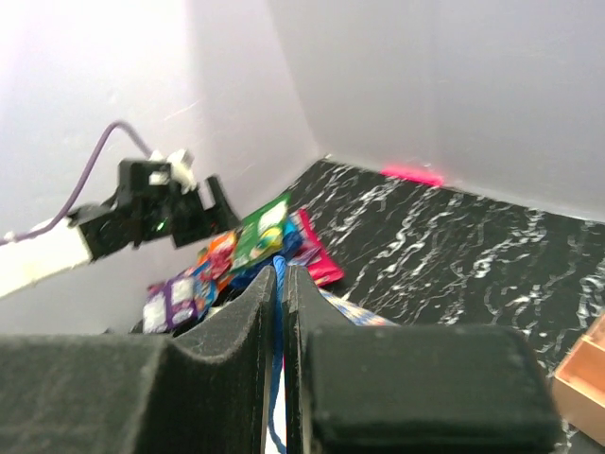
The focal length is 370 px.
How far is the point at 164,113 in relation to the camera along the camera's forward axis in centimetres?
78.2

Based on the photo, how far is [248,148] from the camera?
94.9 cm

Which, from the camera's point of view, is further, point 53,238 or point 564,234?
point 564,234

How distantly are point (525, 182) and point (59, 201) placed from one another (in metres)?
0.90

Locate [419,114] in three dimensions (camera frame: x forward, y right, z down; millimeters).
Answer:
(788, 247, -246)

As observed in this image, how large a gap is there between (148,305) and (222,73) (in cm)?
54.6

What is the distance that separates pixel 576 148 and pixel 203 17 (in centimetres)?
75.2

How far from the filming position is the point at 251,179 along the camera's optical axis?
0.99 m

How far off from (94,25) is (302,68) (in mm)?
469

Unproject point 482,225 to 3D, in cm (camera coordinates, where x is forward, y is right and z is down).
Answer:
(72.1, 35.0, -1.0)

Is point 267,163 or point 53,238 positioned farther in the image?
point 267,163

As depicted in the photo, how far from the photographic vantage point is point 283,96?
0.97 m

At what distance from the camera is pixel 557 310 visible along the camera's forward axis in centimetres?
55.6

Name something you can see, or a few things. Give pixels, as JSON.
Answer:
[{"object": "blue cord", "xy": [278, 326]}]

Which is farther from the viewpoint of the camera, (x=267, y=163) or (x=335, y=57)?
(x=267, y=163)

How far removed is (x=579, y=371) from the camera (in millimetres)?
450

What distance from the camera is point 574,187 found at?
2.152ft

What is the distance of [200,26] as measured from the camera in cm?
77.8
